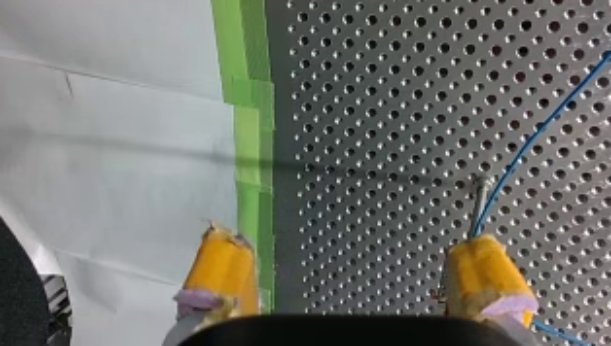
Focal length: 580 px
| point (489, 160) distance from lens | 19.3 in |
| point (113, 197) or the perforated table at (397, 63) in front | The perforated table at (397, 63) |
| camera-to-point (41, 12) distance | 23.4 in |
| point (450, 210) vs point (189, 232) nearer camera | Point (450, 210) |
| 3D dist the perforated table at (397, 63) to point (22, 329) | 23.6 in |
| which farther point (22, 329) vs point (390, 228) | Point (22, 329) |
